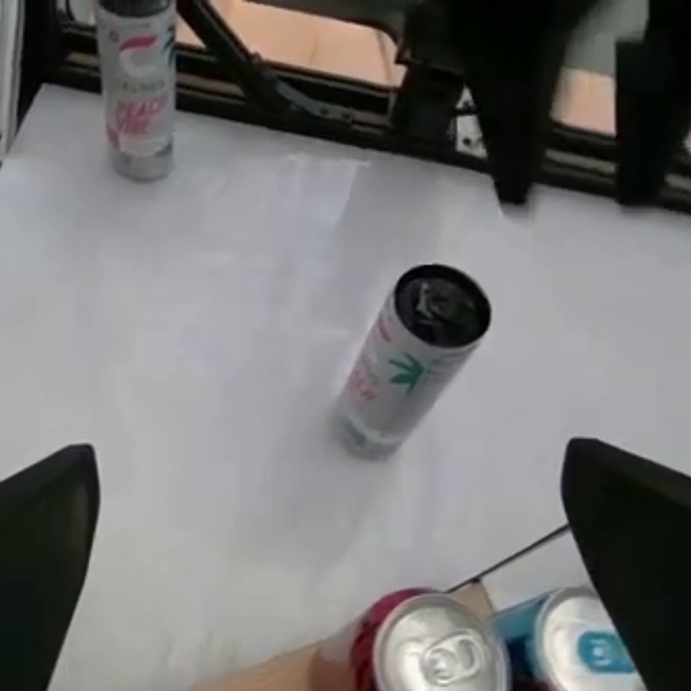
Which way would a fan aimed from the blue-topped can located at (578, 675) at the red-topped can located at (412, 669) push the air, right or left as seen by the camera?

left

Moving the center of a region of interest from the blue-topped can located at (578, 675) over to the red-topped can located at (412, 669), is the horizontal move to the left or right?

left

